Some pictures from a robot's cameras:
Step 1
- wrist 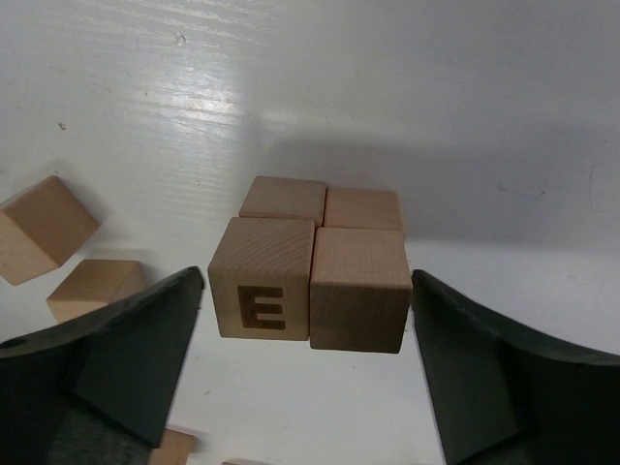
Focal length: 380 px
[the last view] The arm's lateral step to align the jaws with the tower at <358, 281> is 1.8 centimetres to the right.
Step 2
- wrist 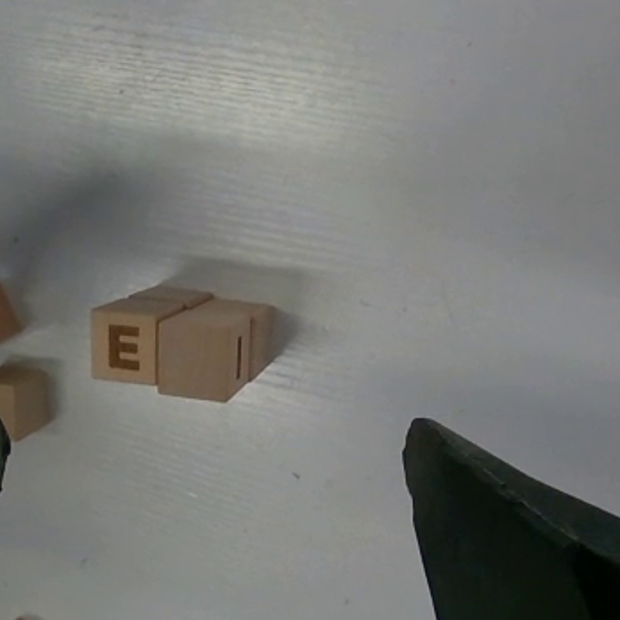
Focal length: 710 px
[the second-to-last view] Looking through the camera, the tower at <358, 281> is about 11.2 centimetres away.
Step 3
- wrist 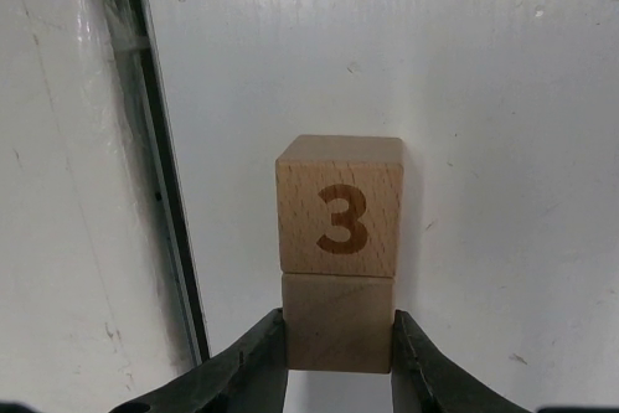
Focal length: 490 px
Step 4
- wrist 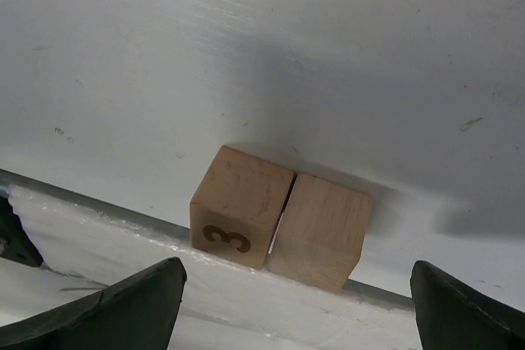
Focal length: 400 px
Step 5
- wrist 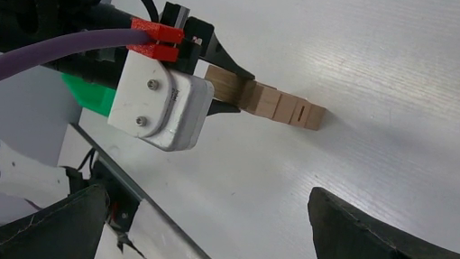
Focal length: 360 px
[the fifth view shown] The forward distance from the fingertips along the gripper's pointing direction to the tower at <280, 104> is 19.0 centimetres.
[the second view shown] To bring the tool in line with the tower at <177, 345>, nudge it left.
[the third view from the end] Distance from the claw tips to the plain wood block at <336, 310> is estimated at 2.0 centimetres.
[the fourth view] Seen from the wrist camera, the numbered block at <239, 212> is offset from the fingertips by 1.9 centimetres to the left.
